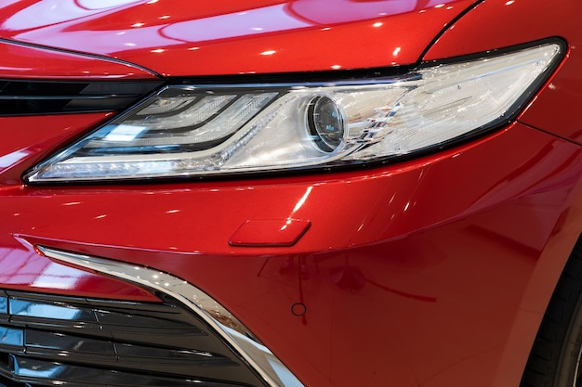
depth of the headlight lens (meters) = 1.31
